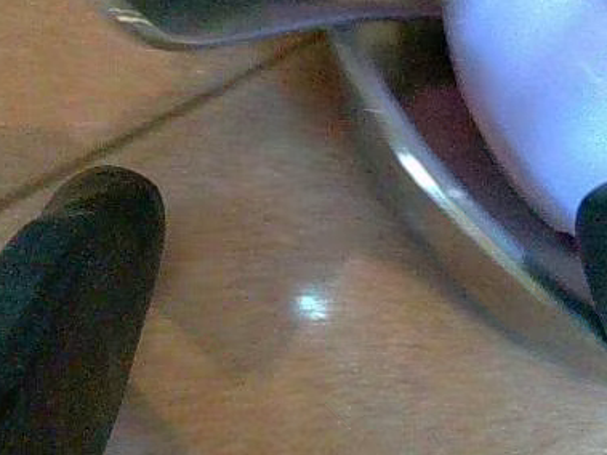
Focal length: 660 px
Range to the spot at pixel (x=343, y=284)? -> around 12.0 cm
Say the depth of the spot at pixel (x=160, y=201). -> around 10.2 cm
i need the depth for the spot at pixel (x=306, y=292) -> around 11.7 cm
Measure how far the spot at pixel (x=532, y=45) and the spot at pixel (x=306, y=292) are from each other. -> around 5.8 cm
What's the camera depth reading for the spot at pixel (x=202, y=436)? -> around 9.8 cm
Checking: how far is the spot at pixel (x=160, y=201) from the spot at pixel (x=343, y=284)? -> around 3.8 cm
